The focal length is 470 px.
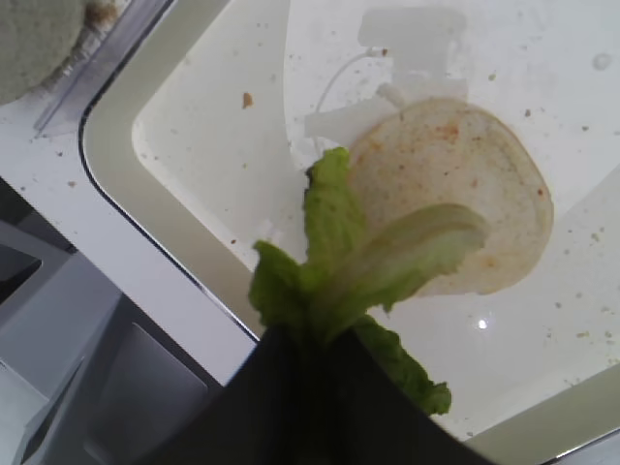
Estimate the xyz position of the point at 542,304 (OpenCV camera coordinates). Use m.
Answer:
(0.104, 0.040, 0.217)

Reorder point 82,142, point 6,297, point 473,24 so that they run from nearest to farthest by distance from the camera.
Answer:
point 473,24, point 82,142, point 6,297

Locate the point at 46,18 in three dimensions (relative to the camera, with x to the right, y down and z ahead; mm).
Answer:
(-103, -77, 185)

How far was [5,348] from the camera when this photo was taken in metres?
0.419

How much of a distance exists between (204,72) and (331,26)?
5.9 cm

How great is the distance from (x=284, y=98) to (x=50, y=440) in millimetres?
303

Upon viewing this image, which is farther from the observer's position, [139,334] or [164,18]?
[139,334]

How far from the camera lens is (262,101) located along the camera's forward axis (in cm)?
20.8

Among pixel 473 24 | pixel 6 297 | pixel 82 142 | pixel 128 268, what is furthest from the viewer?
pixel 6 297

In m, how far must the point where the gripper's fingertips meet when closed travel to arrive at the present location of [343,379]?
0.035

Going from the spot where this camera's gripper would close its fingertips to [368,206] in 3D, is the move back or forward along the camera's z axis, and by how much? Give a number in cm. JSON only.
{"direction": "forward", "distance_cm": 8.3}

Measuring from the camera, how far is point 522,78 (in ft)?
0.608

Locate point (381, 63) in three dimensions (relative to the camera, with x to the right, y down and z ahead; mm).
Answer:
(28, -63, 193)

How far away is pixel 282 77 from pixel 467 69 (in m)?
0.076

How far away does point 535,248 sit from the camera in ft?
0.640

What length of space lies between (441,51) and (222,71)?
0.092 meters

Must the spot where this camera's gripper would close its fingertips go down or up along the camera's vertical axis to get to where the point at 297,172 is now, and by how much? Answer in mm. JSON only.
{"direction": "up", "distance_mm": 54}

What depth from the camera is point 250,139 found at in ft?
0.708

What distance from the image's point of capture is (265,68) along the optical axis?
0.667 feet

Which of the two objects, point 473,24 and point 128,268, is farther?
point 128,268

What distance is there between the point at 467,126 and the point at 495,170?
0.82 inches

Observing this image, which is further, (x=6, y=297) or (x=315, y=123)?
(x=6, y=297)

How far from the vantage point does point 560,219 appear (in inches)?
7.94

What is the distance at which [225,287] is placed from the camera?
0.746ft

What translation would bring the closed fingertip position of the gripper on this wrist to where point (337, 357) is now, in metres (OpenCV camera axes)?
(0.005, -0.006, -0.027)

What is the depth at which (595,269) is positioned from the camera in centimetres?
20.6

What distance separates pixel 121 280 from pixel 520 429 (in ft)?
0.732
